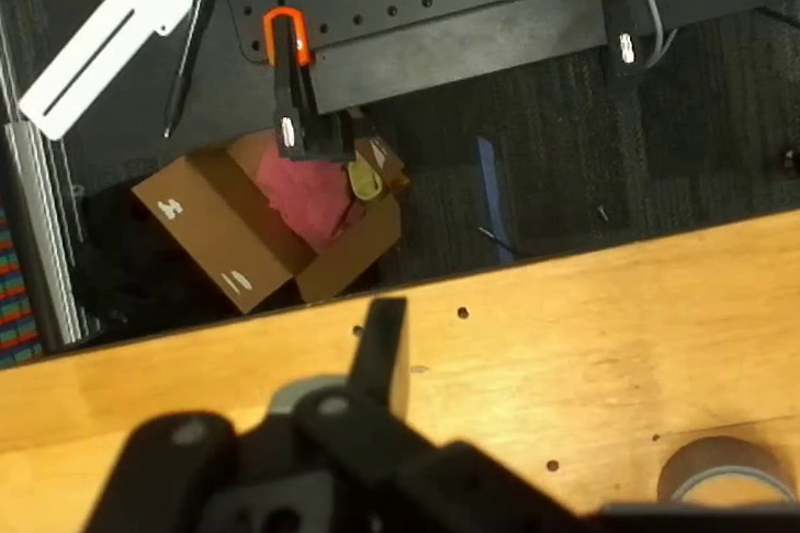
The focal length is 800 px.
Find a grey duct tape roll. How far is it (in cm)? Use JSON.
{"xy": [718, 456], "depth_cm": 53.8}
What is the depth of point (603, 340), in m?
0.574
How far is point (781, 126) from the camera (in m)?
1.460
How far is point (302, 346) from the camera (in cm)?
60.2
